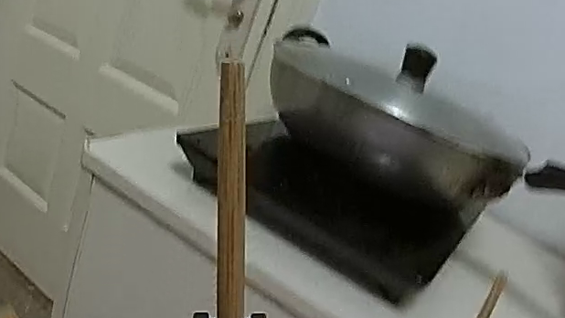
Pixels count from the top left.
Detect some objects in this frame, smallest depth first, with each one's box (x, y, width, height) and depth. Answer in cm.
stainless steel pot: [271, 28, 258, 195]; 48.7 cm
black induction cooktop: [177, 121, 289, 182]; 48.8 cm

